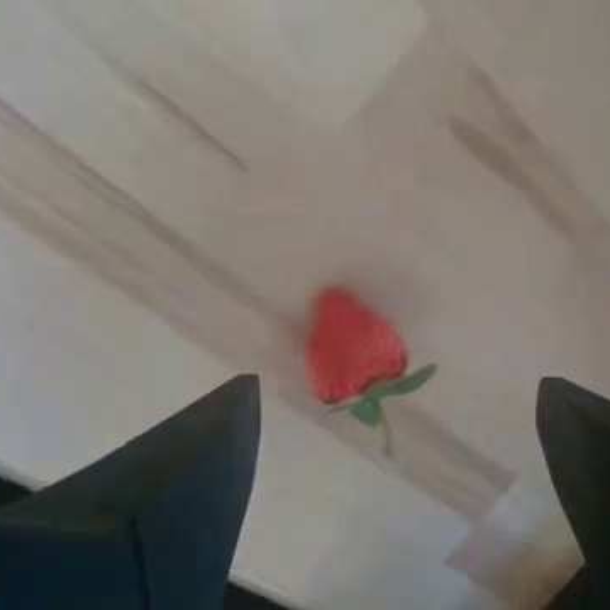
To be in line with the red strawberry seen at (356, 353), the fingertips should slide 0.011 m left.
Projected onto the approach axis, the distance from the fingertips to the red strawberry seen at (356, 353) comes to 0.054 m.
